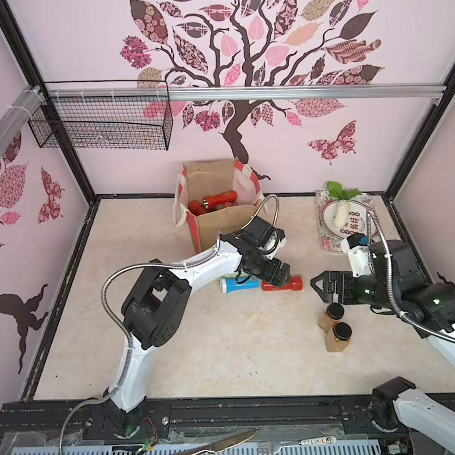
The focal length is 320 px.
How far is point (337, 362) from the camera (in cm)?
84.1
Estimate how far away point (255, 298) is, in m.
0.96
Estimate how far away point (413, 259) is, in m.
0.54
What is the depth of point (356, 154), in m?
1.17
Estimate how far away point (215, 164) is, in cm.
102.3
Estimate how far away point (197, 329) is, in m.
0.90
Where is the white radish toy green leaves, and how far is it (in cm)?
(343, 196), 119.1 cm
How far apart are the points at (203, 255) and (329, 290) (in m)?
0.27
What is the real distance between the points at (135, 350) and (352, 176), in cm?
101.6
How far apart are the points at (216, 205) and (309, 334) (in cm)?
50.9
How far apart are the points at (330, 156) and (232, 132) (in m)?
0.39
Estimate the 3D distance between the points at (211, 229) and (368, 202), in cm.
67.1
